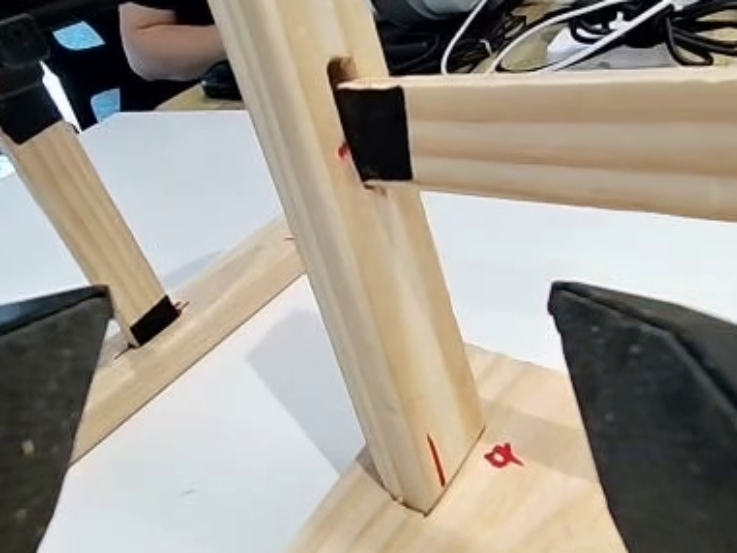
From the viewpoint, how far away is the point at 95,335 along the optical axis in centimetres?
8.9

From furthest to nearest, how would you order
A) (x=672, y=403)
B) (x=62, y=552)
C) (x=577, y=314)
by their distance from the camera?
(x=62, y=552), (x=577, y=314), (x=672, y=403)

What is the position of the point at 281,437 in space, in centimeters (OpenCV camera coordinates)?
(-3.5, 6.5, 23.4)

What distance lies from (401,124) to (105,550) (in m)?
0.185

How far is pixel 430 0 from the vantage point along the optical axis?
23.04 inches

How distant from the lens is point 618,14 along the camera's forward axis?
458 millimetres

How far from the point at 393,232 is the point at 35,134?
156 mm

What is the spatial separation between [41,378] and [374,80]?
97mm

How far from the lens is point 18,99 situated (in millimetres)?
199

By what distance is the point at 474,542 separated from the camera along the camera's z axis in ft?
0.521

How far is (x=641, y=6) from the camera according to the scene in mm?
441

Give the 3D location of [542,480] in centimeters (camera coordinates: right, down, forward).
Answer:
(4.8, 5.7, 16.9)

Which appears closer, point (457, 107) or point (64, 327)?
point (64, 327)

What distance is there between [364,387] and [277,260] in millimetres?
174

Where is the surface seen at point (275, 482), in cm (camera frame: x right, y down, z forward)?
(-3.5, 7.7, 21.9)

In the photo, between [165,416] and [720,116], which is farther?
[165,416]

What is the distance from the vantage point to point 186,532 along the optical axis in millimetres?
208

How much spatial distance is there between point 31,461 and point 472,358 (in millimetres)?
162

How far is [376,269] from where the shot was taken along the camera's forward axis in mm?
148

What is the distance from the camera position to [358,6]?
0.141 metres

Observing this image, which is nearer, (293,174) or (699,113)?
(699,113)

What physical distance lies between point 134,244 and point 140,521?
0.393 feet

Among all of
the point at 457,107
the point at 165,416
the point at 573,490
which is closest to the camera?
the point at 457,107
